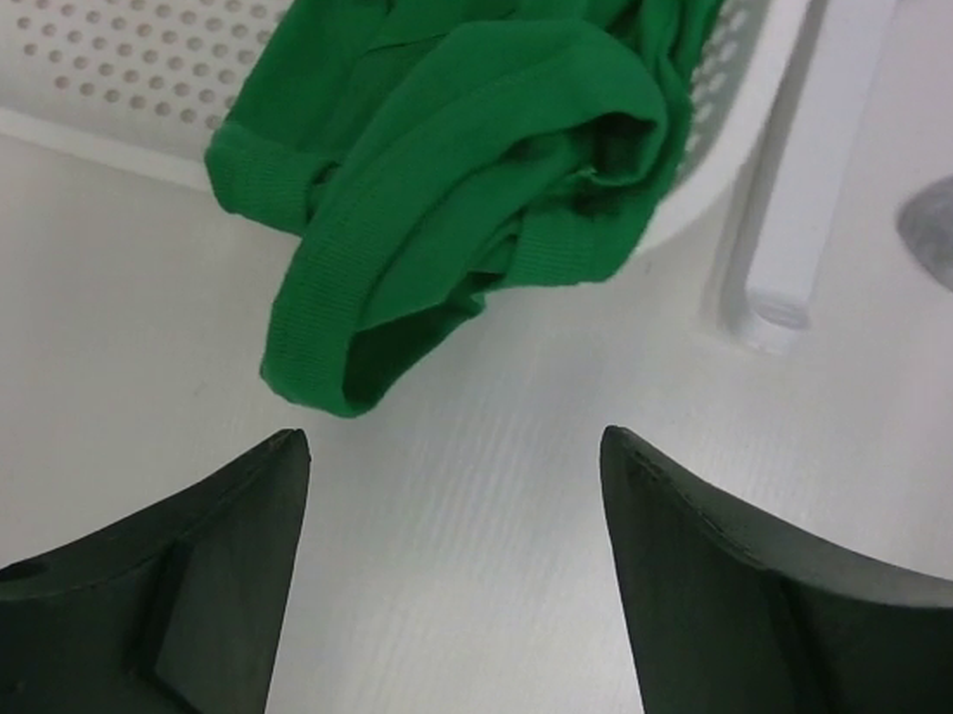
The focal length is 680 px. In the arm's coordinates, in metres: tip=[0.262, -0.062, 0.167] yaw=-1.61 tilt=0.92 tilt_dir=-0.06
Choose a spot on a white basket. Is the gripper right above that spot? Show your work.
White basket: pixel (106, 54)
Going straight down, the gripper lands at: (449, 417)
Offset right in the picture: about -0.153 m
Offset up in the picture: about 0.163 m
Picture right, in the arm's axes = (cos(yaw), sin(yaw)) = (cos(-1.61), sin(-1.61)) = (-0.039, -0.999)
Picture up, in the arm's axes = (-sin(yaw), cos(yaw)) = (0.999, -0.039)
Move = offset right * picture right + offset up * picture up = -0.153 * (-0.039, -0.999) + 0.163 * (0.999, -0.039) = (0.169, 0.146) m
Target = tip + move = (0.262, -0.062) + (0.169, 0.146) = (0.431, 0.084) m
Distance to move = sqrt(0.169^2 + 0.146^2) = 0.223 m
Lined up (within 0.02 m)? 0.223 >= 0.02, so no
